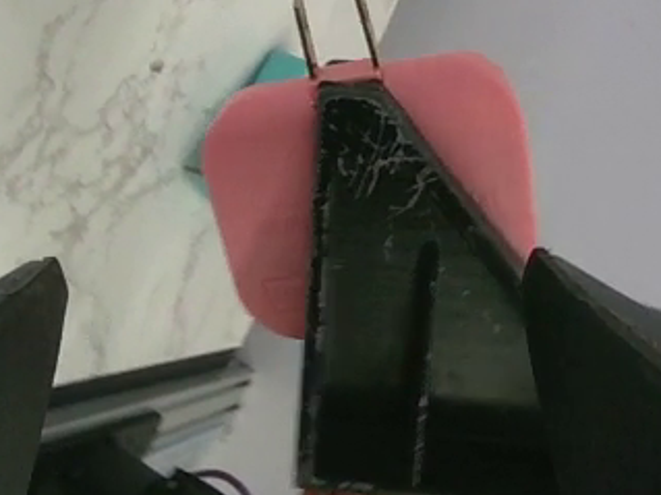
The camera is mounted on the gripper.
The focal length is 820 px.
Tell me the distance from the viewpoint to point [220, 65]. [centimetres] Roughly is fine. Leave out the unit.
=> 56
From point [353, 353], how far is point [587, 351]? [centimetres] Roughly is fine. Leave out the unit.
=> 6
State how much farther from the camera point [177, 404] is than point [575, 429]. [centimetres] Roughly is fine. Leave out the unit.
=> 65
